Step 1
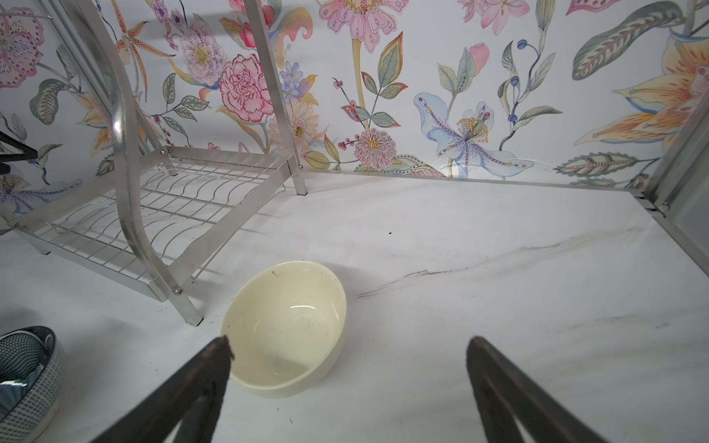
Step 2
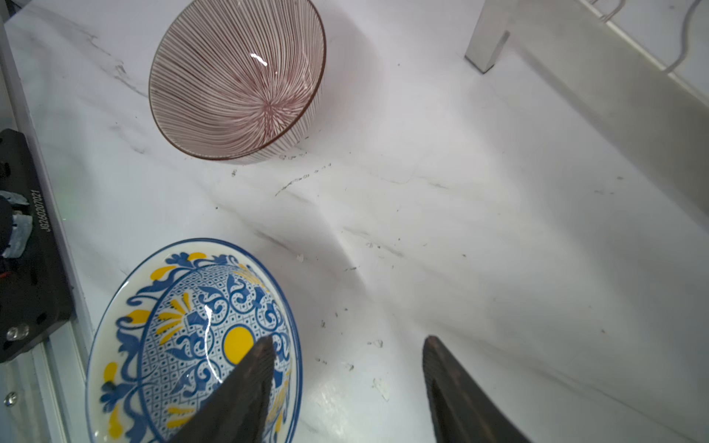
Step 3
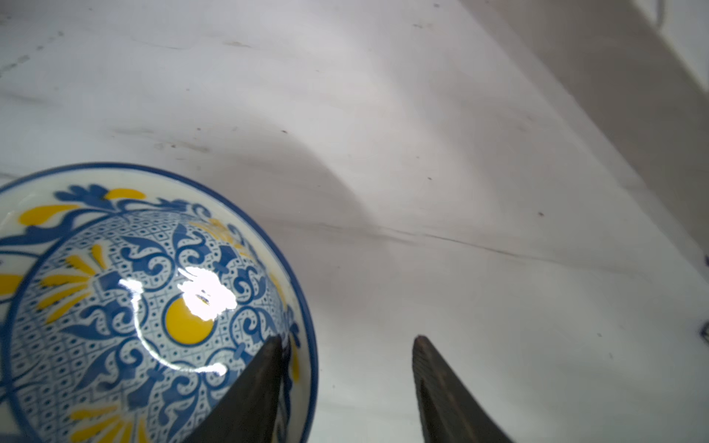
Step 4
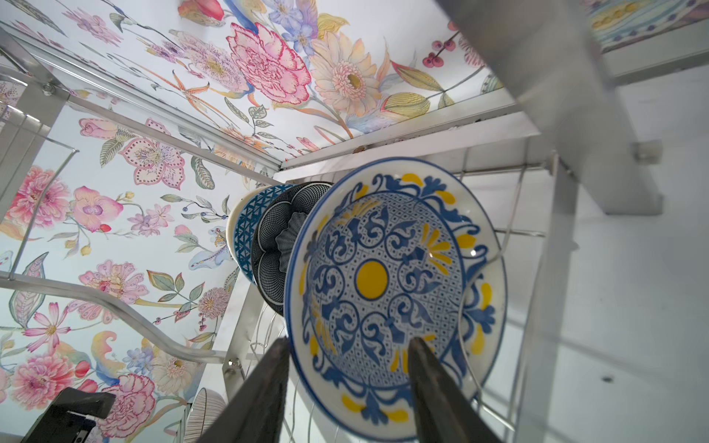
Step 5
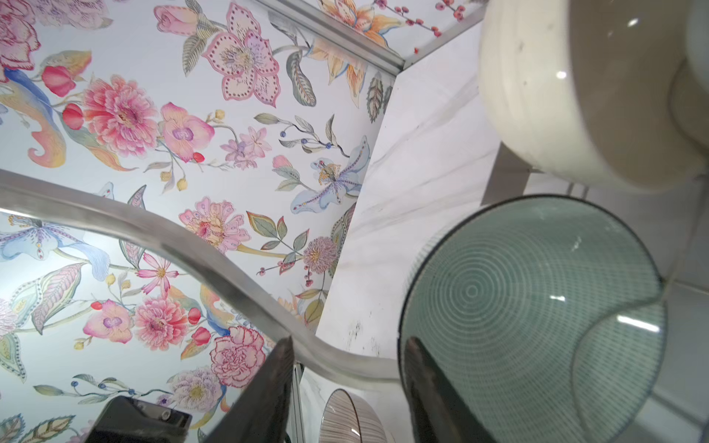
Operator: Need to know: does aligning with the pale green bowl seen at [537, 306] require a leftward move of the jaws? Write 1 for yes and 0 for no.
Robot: 0
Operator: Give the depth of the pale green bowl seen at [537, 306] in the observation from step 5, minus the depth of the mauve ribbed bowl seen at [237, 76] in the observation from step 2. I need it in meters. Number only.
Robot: -0.065
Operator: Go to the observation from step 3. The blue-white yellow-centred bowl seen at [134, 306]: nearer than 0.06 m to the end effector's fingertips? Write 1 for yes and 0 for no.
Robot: 0
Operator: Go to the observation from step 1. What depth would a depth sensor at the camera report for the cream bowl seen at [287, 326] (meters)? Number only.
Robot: 0.278
